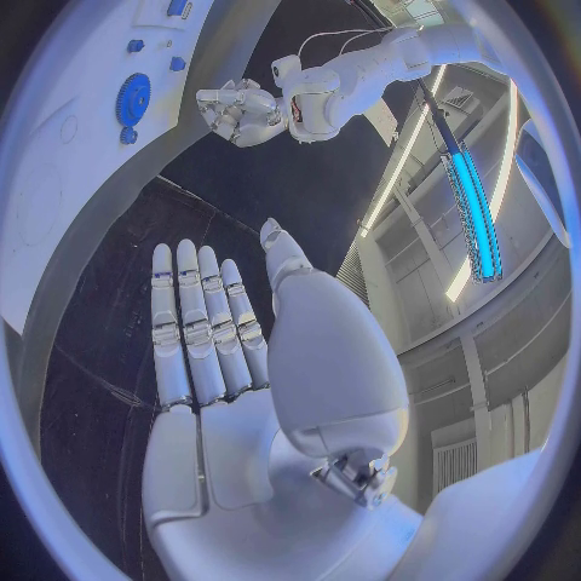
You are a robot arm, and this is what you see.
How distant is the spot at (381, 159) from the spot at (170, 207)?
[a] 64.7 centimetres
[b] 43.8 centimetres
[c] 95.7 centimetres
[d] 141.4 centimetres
[d] 141.4 centimetres
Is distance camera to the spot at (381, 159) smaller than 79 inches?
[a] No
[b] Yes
[b] Yes
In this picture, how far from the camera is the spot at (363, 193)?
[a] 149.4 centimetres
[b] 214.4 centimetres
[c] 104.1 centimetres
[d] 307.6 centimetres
[c] 104.1 centimetres
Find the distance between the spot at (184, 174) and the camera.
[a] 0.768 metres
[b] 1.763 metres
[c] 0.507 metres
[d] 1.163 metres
[a] 0.768 metres
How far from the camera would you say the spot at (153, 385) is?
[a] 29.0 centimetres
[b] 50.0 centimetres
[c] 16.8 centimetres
[b] 50.0 centimetres
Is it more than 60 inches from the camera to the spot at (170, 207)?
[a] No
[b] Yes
[a] No
